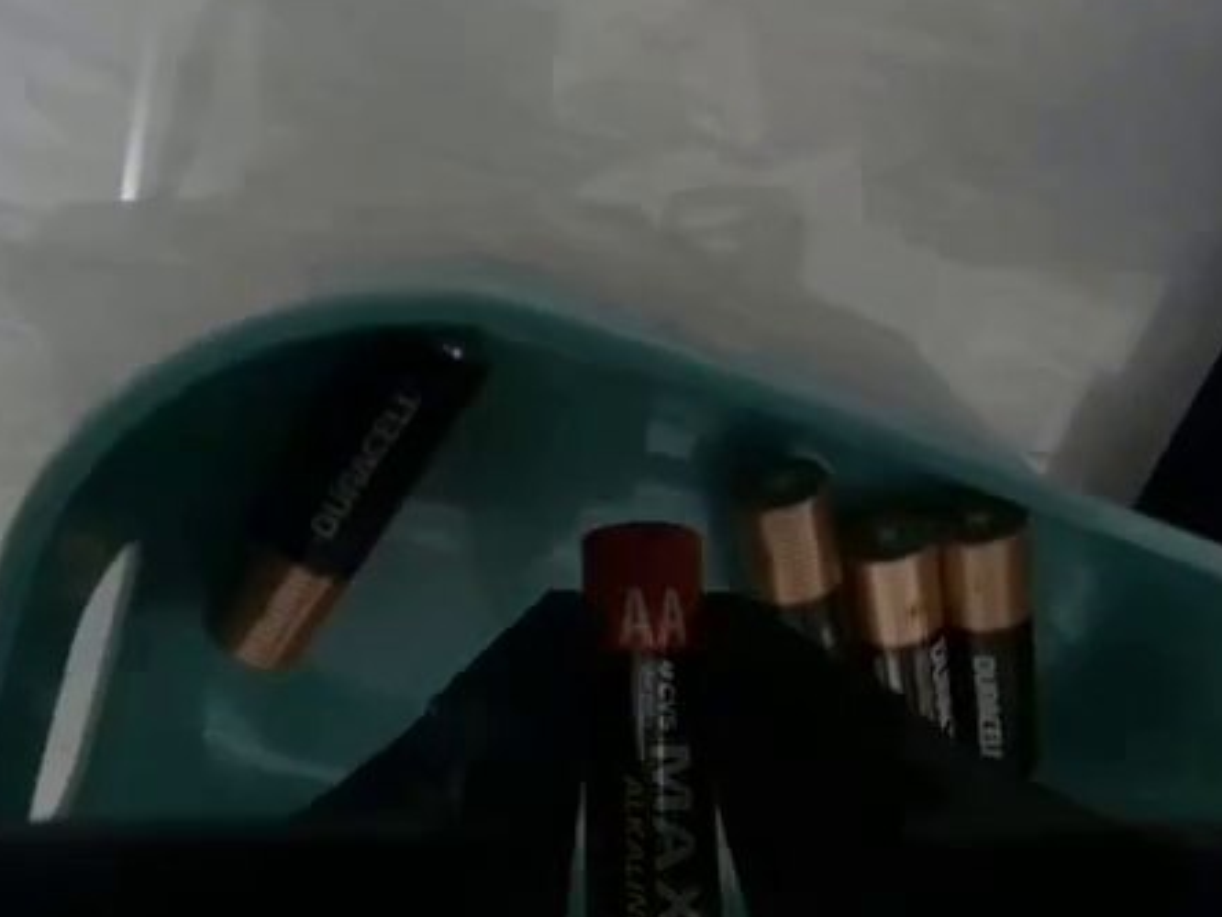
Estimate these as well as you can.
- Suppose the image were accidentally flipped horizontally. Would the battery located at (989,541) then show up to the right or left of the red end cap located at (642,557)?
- left
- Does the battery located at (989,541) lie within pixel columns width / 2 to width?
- yes
